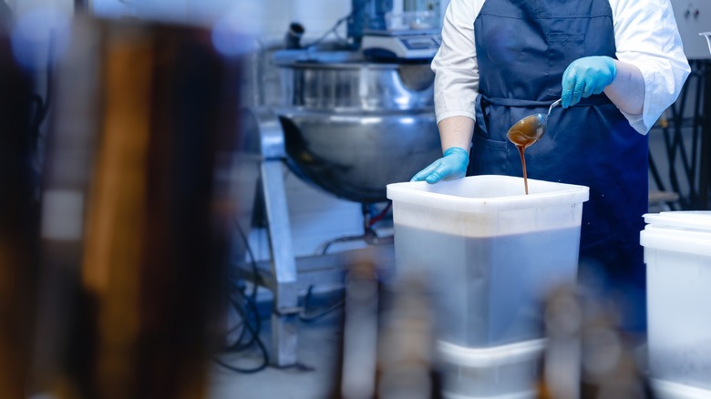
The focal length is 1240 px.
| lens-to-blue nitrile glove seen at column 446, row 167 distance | 8.9 feet. |
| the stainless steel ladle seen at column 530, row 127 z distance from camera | 9.0 feet. |
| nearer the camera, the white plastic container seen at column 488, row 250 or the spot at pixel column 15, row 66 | The spot at pixel column 15, row 66. |
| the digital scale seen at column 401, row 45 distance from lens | 14.0 feet. |
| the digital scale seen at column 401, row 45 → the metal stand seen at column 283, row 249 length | 2.7 feet. |
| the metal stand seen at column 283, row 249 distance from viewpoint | 13.8 feet. |
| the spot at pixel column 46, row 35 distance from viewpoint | 4.8 feet. |
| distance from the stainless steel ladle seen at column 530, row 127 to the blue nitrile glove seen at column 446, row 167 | 0.7 feet. |
